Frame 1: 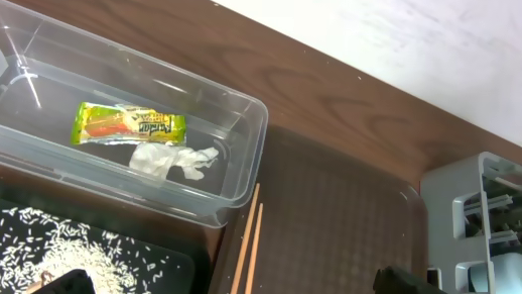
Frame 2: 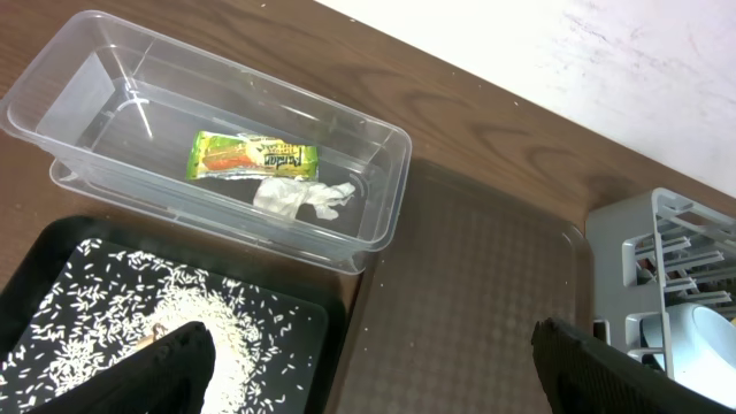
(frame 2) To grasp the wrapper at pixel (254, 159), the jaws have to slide left.
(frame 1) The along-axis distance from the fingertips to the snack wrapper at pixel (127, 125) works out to 0.322 m.
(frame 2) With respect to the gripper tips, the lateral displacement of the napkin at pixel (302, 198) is 0.074 m left.
